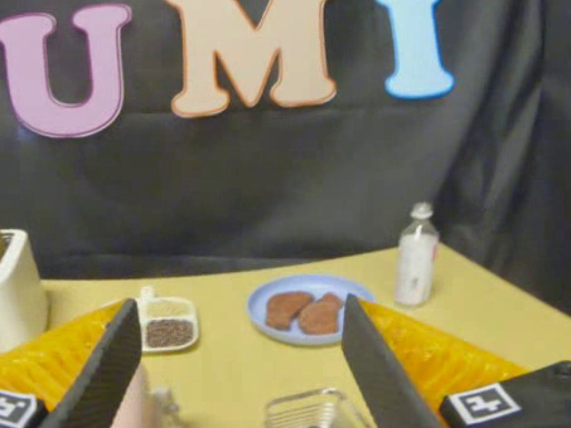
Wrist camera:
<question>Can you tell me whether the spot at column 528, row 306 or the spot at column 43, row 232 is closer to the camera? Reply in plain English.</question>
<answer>For the spot at column 528, row 306 versus the spot at column 43, row 232, closer to the camera is the spot at column 528, row 306.</answer>
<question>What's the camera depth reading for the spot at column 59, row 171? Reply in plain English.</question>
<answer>The spot at column 59, row 171 appears at a camera distance of 81.7 cm.</answer>
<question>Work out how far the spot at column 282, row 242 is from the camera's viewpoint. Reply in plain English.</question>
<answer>The scene depth at the spot at column 282, row 242 is 100.4 cm.</answer>
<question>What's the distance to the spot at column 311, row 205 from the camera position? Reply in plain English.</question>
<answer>From the lens, the spot at column 311, row 205 is about 98.3 cm away.</answer>
